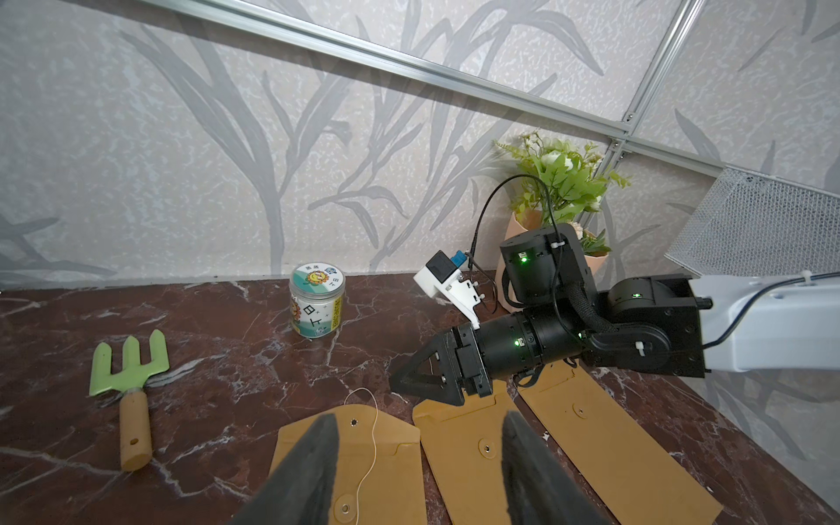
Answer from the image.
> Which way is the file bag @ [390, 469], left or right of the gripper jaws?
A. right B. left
B
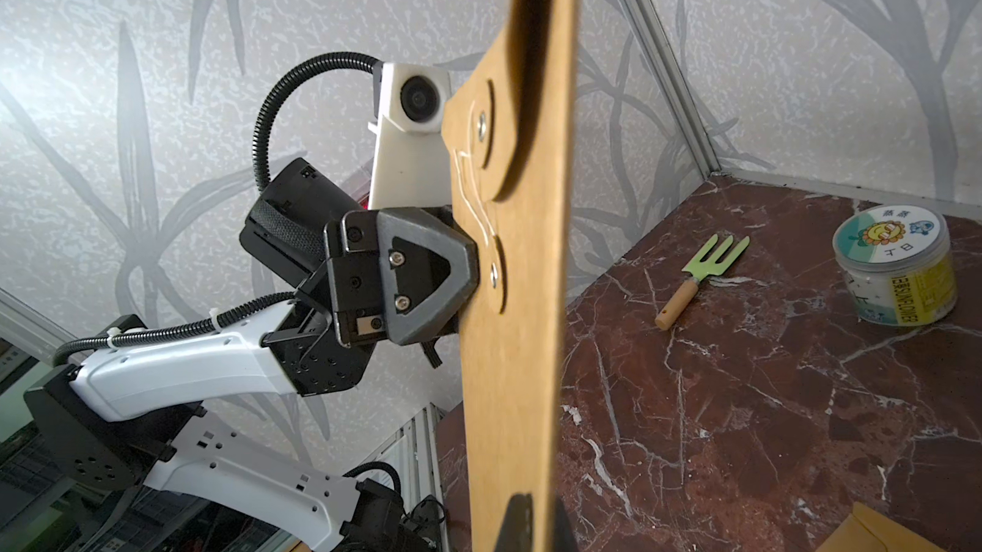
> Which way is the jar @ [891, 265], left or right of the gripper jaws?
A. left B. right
B
